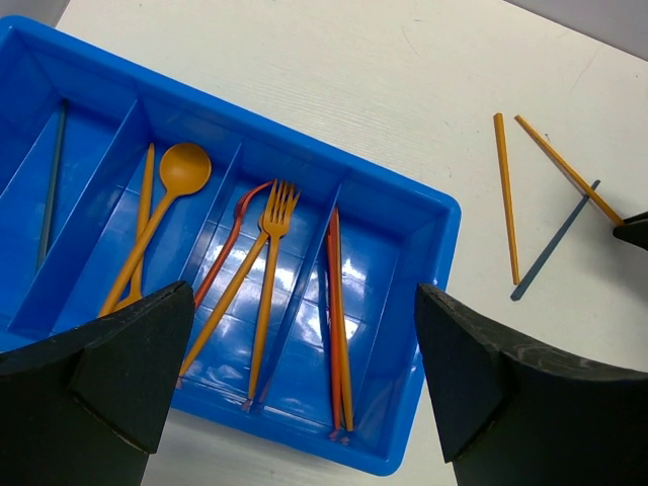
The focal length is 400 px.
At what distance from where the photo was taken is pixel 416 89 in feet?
1.386

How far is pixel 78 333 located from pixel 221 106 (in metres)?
0.225

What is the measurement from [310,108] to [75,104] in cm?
20.6

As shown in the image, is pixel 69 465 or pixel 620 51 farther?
pixel 620 51

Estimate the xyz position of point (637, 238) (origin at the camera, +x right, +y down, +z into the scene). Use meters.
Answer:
(0.333, -0.009, 0.408)

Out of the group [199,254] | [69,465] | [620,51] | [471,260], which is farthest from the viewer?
[620,51]

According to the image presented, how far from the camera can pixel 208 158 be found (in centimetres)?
33.7

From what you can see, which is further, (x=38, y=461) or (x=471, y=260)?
(x=471, y=260)

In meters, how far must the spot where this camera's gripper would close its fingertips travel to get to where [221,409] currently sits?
0.124

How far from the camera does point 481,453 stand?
87mm

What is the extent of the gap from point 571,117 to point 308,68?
314mm

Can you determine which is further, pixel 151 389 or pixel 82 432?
pixel 151 389

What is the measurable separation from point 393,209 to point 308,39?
214mm

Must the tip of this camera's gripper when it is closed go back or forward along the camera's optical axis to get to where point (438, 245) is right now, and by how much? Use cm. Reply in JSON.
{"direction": "forward", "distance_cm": 14.3}

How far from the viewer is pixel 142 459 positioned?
108 mm

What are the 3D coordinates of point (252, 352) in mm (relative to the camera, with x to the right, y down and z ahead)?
(-51, 85, 319)

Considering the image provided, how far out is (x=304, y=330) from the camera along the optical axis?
1.093 feet

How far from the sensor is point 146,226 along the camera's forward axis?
31.7cm

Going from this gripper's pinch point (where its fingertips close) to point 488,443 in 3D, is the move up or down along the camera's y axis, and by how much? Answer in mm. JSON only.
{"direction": "down", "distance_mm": 25}

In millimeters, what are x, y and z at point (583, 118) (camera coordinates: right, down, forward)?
(316, -151, 464)

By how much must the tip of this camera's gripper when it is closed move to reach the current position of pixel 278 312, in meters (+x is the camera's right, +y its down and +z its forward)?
(-0.026, 0.038, 0.183)

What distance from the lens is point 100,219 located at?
0.307 m

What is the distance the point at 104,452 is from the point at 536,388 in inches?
3.60

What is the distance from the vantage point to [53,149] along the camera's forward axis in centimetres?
32.4

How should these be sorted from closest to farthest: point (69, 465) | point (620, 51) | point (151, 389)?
point (69, 465) < point (151, 389) < point (620, 51)

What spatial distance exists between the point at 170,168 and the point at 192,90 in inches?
2.96

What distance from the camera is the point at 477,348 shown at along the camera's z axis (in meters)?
0.089
